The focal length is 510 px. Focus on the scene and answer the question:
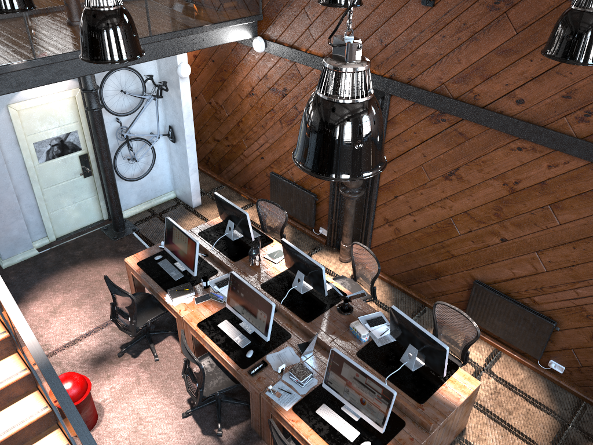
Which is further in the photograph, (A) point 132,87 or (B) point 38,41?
(A) point 132,87

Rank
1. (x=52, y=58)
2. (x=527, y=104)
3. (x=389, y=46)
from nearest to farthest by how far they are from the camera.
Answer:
(x=527, y=104) → (x=52, y=58) → (x=389, y=46)

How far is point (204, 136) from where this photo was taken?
9.56m

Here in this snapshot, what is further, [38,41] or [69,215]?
[69,215]

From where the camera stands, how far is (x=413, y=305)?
7.08 metres

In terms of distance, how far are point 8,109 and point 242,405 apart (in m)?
4.87

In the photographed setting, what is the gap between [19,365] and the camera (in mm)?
4128

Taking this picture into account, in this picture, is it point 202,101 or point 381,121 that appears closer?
point 381,121

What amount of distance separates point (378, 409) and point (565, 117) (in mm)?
3224

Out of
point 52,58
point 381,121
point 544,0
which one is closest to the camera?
point 381,121

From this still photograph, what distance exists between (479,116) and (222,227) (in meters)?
3.66

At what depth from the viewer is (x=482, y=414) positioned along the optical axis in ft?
18.6

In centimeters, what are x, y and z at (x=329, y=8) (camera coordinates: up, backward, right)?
(264, -634, 40)

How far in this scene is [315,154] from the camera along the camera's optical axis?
7.46ft

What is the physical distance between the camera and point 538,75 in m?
4.89

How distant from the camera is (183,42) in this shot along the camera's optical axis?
6636 millimetres

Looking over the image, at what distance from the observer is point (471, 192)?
5.91m

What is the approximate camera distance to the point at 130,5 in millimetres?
5830

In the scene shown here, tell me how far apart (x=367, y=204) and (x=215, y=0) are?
11.0ft

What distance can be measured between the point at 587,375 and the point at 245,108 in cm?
600

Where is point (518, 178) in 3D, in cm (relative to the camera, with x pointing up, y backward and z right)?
(47, -544, 235)

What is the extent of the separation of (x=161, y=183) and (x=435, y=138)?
4.96m

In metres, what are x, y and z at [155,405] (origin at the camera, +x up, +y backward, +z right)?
(-2.02, -5.66, -1.55)
